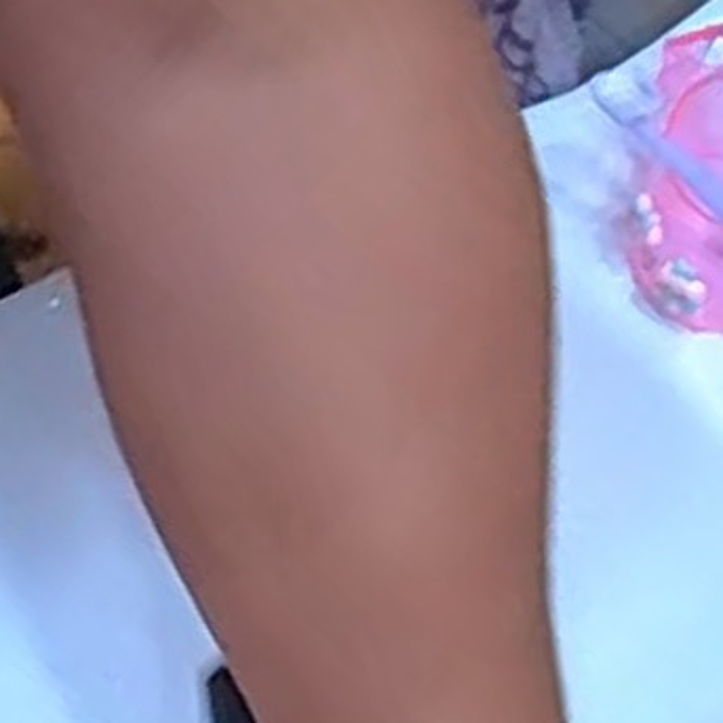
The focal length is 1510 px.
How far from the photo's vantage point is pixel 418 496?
0.307 m

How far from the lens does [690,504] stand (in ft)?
1.965

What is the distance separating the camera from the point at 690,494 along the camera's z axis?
23.54 inches

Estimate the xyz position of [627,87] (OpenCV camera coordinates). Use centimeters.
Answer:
(8.4, -8.7, 47.0)

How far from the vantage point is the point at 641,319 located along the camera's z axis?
0.595 metres

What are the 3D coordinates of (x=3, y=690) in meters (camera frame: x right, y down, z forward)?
(-0.141, 0.129, 0.632)

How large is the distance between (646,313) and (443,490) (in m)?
0.306

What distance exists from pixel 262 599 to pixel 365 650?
0.025 metres

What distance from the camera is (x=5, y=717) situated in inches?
24.93

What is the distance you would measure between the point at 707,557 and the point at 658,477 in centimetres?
3.6

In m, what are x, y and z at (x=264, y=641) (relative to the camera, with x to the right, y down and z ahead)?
(-0.021, 0.060, 0.340)

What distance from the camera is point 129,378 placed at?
323 millimetres

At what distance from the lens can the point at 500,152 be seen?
11.53 inches

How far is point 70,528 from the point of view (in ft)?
2.053

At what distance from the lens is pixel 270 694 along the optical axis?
0.346m
